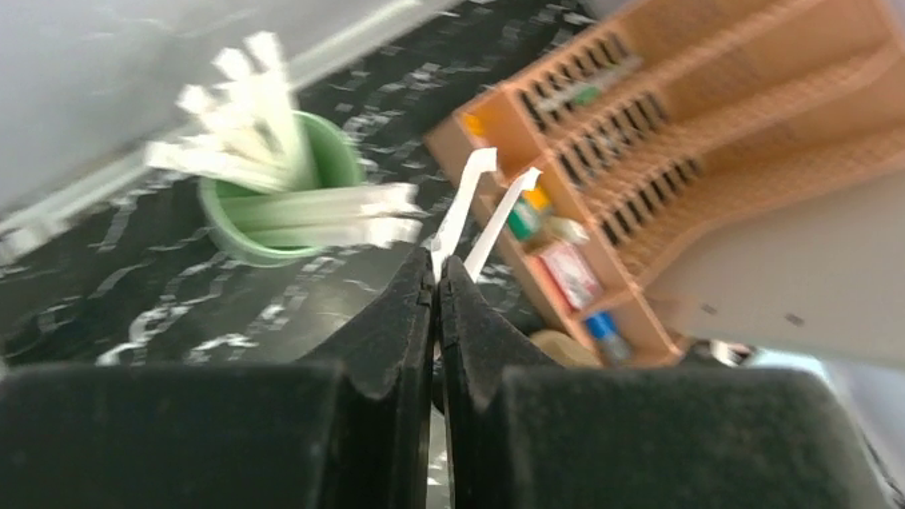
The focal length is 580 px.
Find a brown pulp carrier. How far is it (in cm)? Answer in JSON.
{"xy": [740, 98], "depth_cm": 63.8}
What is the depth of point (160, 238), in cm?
50.9
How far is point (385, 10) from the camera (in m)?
0.631
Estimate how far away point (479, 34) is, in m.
0.669
